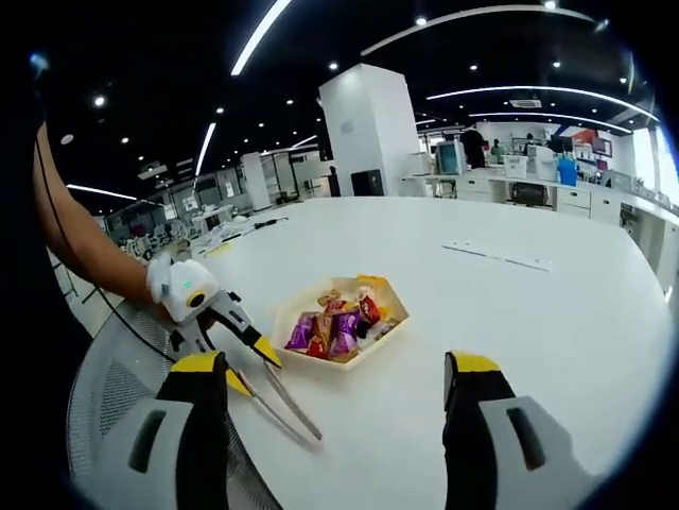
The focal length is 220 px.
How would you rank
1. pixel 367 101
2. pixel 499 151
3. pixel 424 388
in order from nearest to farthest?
pixel 424 388 < pixel 367 101 < pixel 499 151

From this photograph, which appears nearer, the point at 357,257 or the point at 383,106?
the point at 357,257

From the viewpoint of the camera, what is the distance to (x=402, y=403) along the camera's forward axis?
0.644 ft

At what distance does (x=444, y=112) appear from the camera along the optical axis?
479.6cm

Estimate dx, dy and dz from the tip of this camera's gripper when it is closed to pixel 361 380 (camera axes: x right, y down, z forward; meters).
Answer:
(0.018, 0.093, 0.111)

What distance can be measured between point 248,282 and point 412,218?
631mm

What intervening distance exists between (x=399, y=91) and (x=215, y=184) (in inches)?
212.20

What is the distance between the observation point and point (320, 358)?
266mm

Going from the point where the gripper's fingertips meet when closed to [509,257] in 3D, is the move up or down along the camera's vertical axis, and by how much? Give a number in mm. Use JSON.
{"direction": "up", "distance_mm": 53}

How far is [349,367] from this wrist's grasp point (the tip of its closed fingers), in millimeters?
130

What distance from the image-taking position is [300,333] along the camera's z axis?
0.31m

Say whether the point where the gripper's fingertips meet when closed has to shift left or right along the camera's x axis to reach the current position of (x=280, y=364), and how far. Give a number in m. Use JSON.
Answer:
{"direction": "left", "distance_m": 0.086}

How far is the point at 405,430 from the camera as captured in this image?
0.538ft

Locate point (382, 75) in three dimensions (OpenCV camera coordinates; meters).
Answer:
(0.671, -2.667, 2.461)

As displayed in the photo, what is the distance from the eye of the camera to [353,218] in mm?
988

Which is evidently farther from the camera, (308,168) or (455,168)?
(308,168)

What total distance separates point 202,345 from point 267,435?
139 mm

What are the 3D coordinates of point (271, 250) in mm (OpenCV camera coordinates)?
(-240, -24, 794)

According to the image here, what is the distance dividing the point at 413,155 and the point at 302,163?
3.89 m

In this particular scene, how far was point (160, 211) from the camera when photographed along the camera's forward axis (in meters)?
5.14

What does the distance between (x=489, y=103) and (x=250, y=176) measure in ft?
23.14

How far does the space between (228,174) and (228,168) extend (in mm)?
220

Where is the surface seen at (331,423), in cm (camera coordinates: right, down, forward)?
(-0.6, 17.6, 19.0)

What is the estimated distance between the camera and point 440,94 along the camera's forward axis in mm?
3660

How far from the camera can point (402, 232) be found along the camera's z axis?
0.70m

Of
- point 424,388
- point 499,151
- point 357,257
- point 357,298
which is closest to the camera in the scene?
point 424,388
